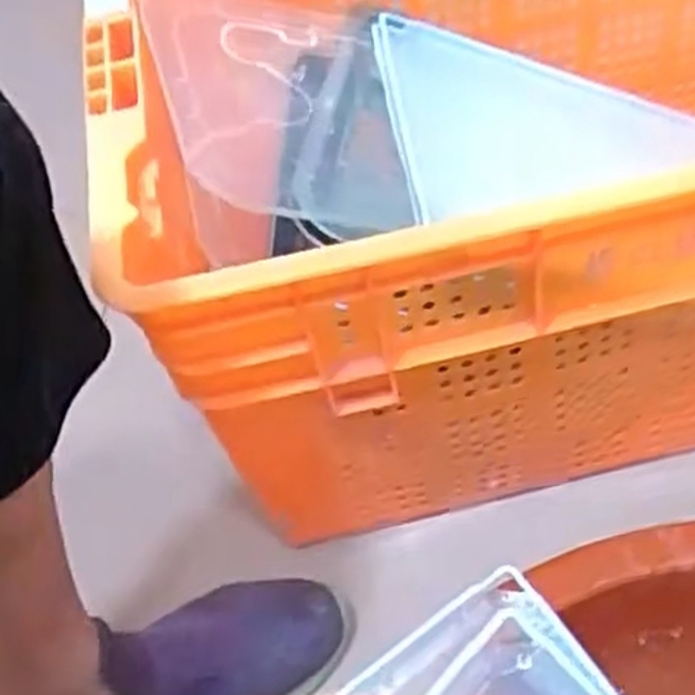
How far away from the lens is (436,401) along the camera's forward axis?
59.9 centimetres

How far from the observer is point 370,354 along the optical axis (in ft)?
1.796

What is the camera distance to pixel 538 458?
0.690 metres

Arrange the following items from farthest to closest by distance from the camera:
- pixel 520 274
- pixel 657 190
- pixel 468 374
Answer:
pixel 468 374 → pixel 520 274 → pixel 657 190

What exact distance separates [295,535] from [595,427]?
9.52 inches

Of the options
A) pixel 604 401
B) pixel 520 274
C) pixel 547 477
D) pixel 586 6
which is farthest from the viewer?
pixel 586 6

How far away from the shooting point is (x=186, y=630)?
0.664m

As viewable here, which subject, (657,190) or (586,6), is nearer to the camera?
(657,190)

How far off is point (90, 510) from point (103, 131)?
0.316 m

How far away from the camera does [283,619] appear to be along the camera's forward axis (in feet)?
2.205

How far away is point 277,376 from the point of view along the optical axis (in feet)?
1.785

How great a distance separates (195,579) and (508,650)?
0.395 meters

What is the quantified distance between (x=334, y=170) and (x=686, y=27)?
43.3 centimetres

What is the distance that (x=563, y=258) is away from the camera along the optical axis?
0.512 meters

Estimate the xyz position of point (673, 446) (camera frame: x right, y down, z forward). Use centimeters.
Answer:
(24.9, 7.6, 71.0)

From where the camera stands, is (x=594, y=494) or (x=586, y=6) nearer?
(x=594, y=494)

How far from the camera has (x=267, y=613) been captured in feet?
2.208

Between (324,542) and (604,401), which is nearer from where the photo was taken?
(604,401)

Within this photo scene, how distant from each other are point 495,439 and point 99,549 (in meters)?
0.323

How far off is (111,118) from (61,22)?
872 mm

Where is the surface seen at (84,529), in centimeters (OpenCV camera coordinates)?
(-19.6, 14.0, 76.6)

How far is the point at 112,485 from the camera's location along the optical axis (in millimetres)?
760

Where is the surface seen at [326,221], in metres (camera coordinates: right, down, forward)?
(-0.010, -0.071, 0.569)
